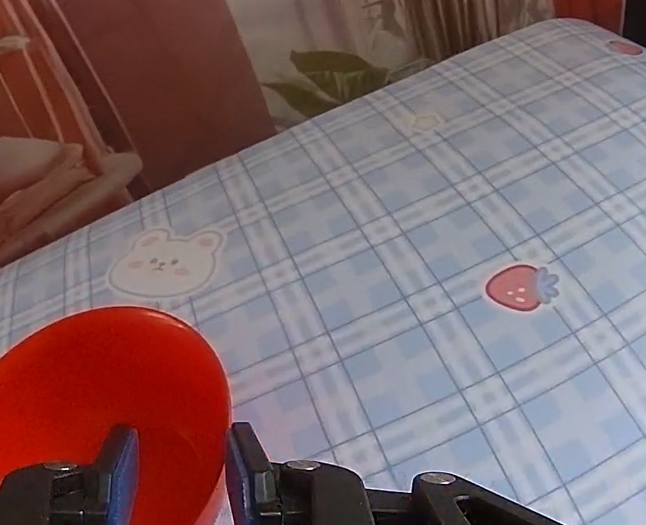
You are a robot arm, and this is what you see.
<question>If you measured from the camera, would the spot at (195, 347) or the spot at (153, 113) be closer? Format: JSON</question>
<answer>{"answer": "spot at (195, 347)"}</answer>
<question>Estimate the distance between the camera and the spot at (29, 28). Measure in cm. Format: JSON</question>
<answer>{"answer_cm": 36.7}</answer>
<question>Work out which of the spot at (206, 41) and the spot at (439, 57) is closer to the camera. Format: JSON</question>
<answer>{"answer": "spot at (206, 41)"}</answer>
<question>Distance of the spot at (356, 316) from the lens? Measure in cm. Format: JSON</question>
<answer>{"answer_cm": 25.4}</answer>
